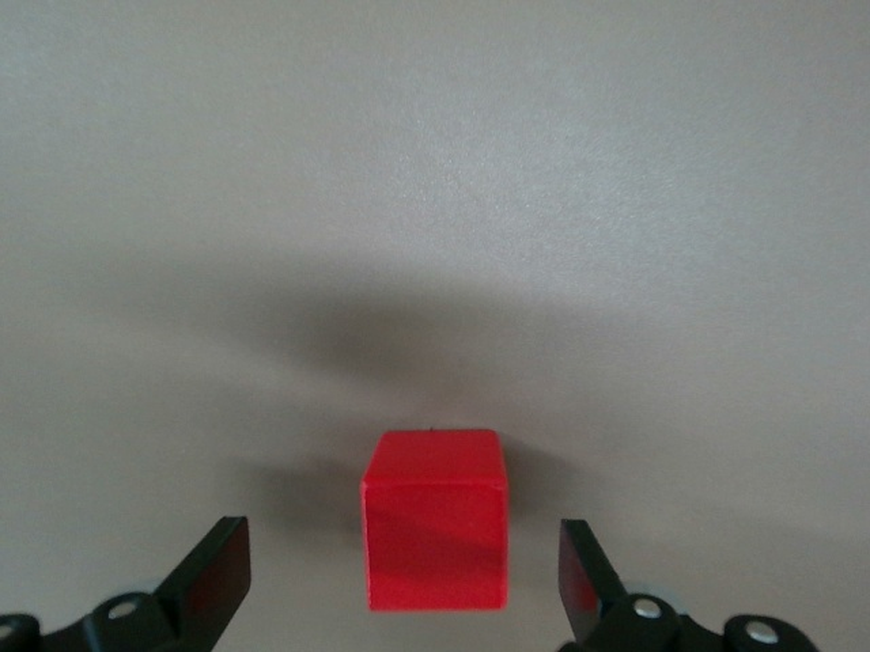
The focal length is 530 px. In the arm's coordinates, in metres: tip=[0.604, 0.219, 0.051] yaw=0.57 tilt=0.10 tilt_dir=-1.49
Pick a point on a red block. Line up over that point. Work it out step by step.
Red block: at (432, 489)
Where the gripper would land: (406, 530)
Gap right in the image ≈ 0.009 m
Gap up in the image ≈ 0.016 m
Image right, in the arm's axes = (cos(yaw), sin(yaw)) = (cos(0.57), sin(0.57)) = (0.842, 0.540)
Image up, in the arm's axes = (-sin(yaw), cos(yaw)) = (-0.540, 0.842)
Move = gap right × image right + gap up × image up = 0.009 × (0.842, 0.540) + 0.016 × (-0.540, 0.842) = (-0.001, 0.018) m
Target = tip + move = (0.604, 0.219) + (-0.001, 0.018) = (0.603, 0.237) m
Length of the move = √((-0.001)² + 0.018²) = 0.018 m
Lined up before the move (within 0.02 m)? 0.018 < 0.02, so yes
